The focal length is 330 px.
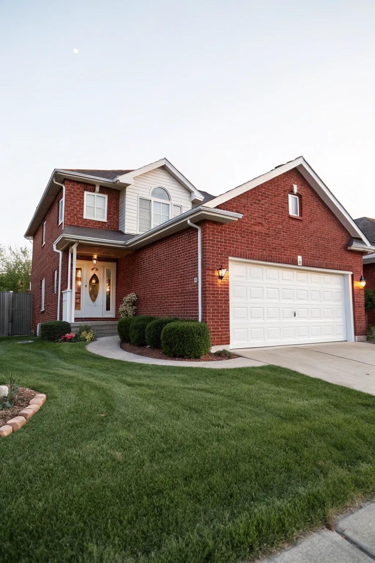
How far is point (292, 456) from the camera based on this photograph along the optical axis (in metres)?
2.89

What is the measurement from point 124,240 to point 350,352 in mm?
8220

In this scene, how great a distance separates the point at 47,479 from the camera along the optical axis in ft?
8.04

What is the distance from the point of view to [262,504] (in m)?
2.16

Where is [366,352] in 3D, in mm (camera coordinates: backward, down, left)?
(-8984, 1920, -4821)

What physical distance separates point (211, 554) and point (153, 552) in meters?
0.30

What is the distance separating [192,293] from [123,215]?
6249 mm

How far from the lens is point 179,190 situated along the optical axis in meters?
15.2

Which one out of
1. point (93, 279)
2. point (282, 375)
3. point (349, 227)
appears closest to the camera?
point (282, 375)

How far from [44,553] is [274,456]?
74.4 inches

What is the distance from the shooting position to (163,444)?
3064 millimetres

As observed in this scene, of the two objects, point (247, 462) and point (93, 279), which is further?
point (93, 279)

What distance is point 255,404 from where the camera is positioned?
436 centimetres

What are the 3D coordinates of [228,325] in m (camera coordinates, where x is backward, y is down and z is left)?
(-8.84, 1.16, -1.09)

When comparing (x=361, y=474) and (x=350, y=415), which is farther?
(x=350, y=415)

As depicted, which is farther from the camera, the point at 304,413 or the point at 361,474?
the point at 304,413

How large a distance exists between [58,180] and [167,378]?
10.5 metres

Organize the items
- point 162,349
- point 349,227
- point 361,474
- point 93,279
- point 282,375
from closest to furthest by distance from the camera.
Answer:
point 361,474 < point 282,375 < point 162,349 < point 349,227 < point 93,279

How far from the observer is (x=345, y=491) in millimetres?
2371

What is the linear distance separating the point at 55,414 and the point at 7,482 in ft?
4.61

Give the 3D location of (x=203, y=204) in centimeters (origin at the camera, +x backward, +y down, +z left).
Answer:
(-837, -193, -40)

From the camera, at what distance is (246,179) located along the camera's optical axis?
35.0 metres

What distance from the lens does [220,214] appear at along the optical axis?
852cm
